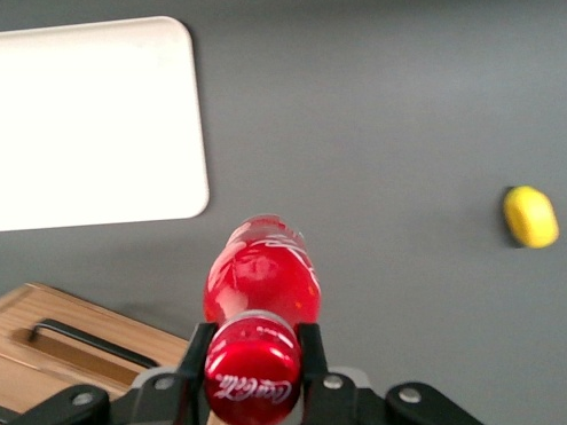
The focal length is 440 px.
1. Is the red cap located at [253, 372] in excess of 0.2m from the lens?
No
2. Estimate the distance from the camera to the spot at [171, 126]. (Unit: metres)
~0.581m
3. What's the range from the camera to the spot at [237, 136]? (Unit: metres)
~0.583m
